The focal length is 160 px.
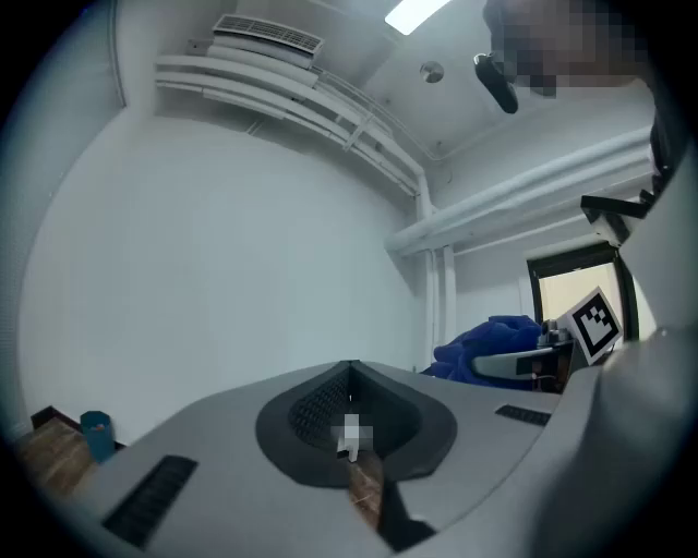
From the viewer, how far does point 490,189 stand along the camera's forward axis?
84.8cm

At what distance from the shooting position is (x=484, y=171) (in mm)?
1234

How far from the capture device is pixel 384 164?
1452 millimetres

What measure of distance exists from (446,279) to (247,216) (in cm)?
167.3

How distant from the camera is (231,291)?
34.69 inches

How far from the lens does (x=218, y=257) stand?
0.86m

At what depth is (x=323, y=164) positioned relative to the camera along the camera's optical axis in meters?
1.45

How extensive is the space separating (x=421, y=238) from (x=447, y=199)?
1.964 ft

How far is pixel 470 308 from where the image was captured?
1.30m

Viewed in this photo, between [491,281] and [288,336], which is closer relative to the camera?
[288,336]

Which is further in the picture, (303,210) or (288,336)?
(303,210)

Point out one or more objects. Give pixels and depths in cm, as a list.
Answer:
- cloth (490, 344): 16.5 cm

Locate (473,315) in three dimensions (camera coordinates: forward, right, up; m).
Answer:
(1.264, 1.123, -0.325)

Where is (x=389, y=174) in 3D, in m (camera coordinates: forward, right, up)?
(1.556, 0.431, 1.119)

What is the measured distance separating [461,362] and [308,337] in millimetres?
1054

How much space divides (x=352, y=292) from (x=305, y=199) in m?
0.87

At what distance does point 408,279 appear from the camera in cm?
180.5

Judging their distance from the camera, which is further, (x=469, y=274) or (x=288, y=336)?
(x=469, y=274)
